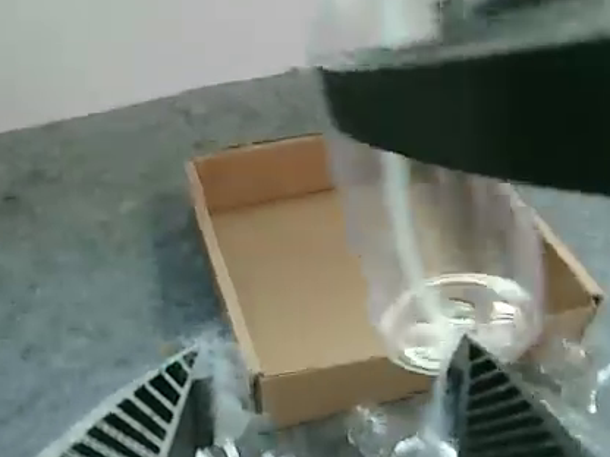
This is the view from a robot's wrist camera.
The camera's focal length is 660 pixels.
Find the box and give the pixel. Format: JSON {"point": [282, 239]}
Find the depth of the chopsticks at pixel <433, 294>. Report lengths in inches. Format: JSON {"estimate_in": null}
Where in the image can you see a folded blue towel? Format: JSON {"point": null}
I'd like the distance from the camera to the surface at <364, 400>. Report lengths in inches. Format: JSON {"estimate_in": 11.2}
